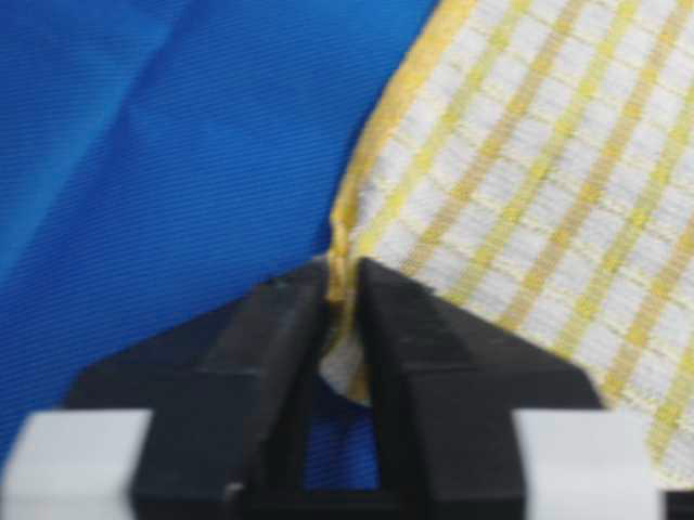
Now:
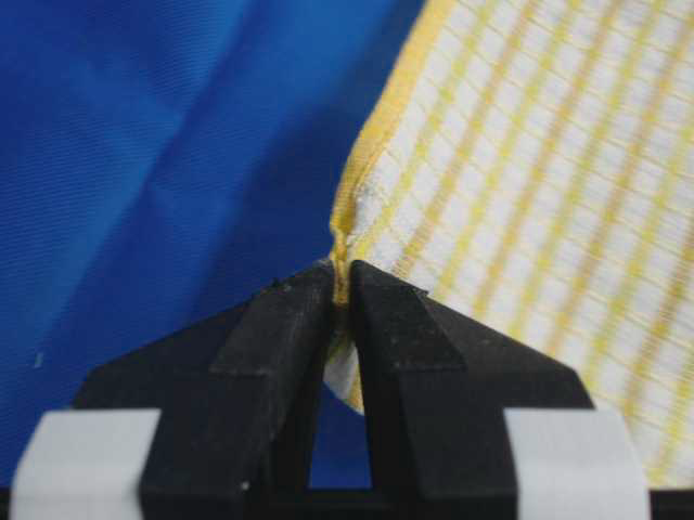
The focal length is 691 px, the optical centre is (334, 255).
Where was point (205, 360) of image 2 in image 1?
on the gripper
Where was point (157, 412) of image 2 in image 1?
on the gripper
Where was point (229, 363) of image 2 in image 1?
on the gripper
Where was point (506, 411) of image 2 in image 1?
on the gripper
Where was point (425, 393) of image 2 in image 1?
on the gripper
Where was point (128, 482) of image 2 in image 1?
on the gripper
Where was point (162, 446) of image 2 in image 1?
on the gripper
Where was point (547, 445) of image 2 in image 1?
on the gripper
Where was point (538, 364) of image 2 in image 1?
on the gripper
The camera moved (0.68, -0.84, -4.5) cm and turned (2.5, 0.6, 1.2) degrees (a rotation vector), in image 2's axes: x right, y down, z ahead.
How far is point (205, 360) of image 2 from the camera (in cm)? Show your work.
Match in image 1: it moves with the camera, so can't triangulate
Depth by eye ≈ 9.5 cm
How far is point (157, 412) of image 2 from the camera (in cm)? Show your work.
Match in image 1: it moves with the camera, so can't triangulate
Depth by eye ≈ 7.9 cm
